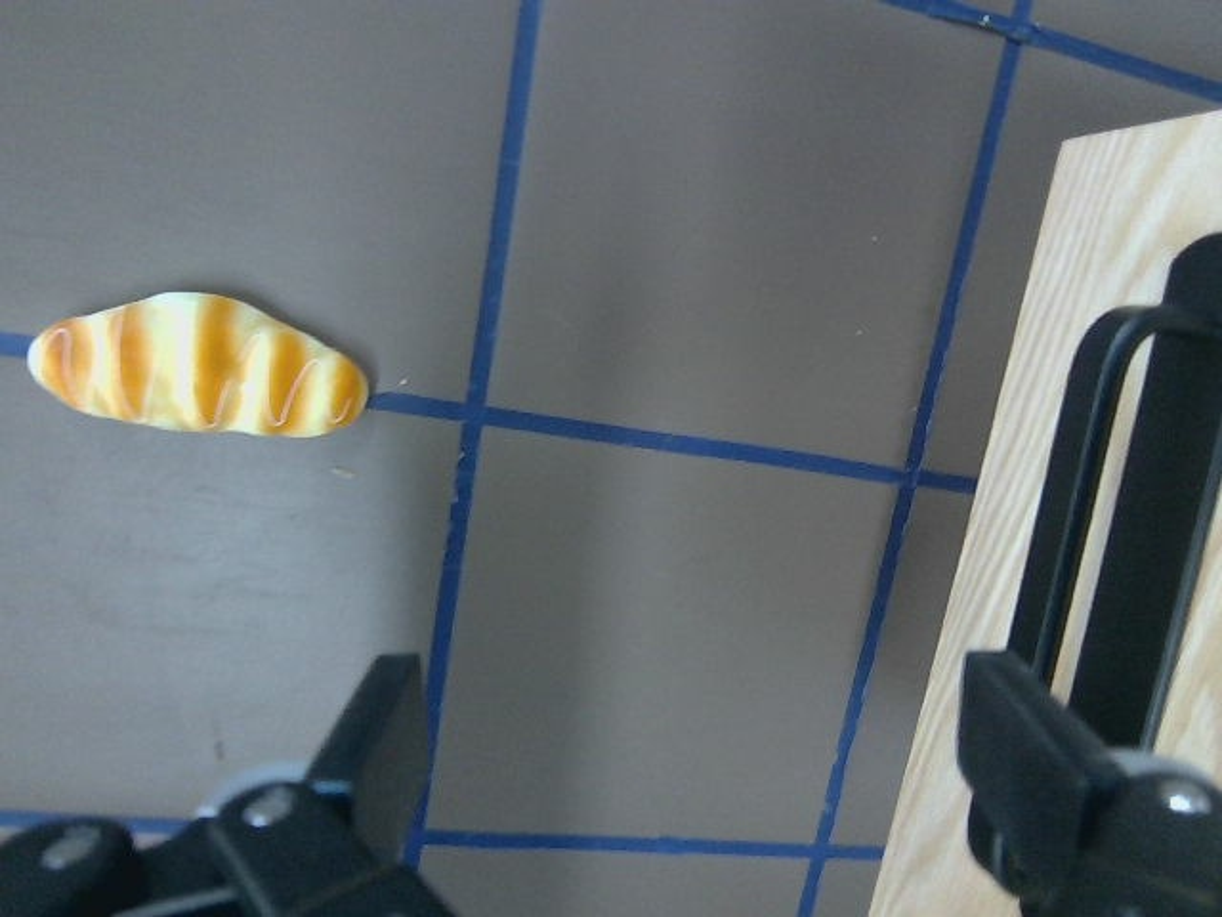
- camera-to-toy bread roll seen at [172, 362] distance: 36.9 centimetres.
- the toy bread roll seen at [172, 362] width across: 5.8 centimetres.
